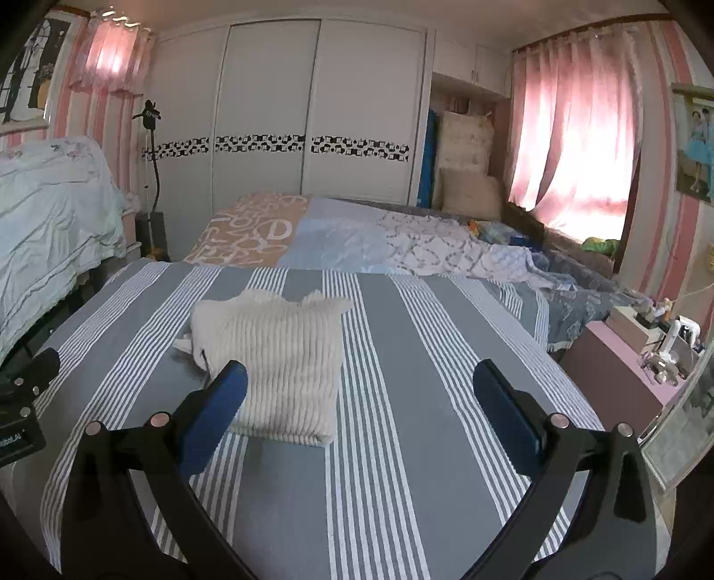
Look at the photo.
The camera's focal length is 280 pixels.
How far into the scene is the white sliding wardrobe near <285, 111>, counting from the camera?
212 cm

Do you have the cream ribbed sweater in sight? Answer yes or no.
yes

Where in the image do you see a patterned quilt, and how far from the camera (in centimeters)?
<357, 241>, 131 cm

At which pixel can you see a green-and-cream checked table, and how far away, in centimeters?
not found

